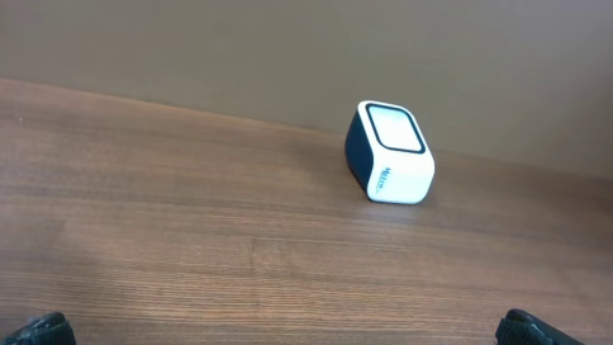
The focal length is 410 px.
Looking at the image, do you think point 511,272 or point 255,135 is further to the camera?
point 255,135

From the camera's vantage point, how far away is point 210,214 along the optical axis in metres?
0.407

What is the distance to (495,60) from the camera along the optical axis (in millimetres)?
665

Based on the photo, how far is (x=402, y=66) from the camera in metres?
0.640

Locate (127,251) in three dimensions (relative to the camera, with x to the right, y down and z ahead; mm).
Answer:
(-151, 66, 335)

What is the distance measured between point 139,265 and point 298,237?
15.6 cm

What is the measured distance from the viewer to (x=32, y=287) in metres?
0.281

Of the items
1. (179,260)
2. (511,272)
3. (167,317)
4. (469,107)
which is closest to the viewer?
(167,317)

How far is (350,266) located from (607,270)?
370 mm

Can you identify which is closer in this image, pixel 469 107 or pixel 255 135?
pixel 255 135

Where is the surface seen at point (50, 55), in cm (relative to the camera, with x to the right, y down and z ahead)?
(-34.2, -15.6, 53.4)

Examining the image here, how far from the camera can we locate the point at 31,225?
32.9cm

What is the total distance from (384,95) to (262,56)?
203 mm

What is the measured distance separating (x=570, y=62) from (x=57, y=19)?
0.768 metres

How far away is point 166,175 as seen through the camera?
44.5 cm

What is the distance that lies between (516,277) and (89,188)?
0.464m

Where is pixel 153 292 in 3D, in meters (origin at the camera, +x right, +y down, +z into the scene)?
(-0.118, 0.092, 0.308)

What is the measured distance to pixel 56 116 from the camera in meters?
0.489

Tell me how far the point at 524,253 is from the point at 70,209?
51.1 centimetres

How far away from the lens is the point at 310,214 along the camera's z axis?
17.93 inches

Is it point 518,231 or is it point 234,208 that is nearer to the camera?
point 234,208

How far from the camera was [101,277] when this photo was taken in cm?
30.6

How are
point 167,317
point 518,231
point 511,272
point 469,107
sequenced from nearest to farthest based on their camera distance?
point 167,317, point 511,272, point 518,231, point 469,107
